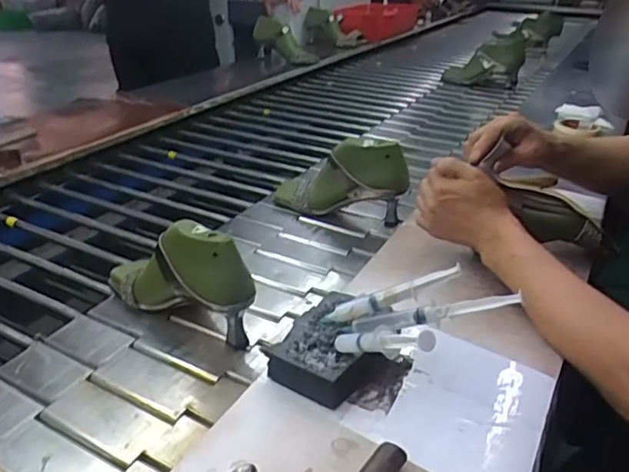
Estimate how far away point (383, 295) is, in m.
0.55
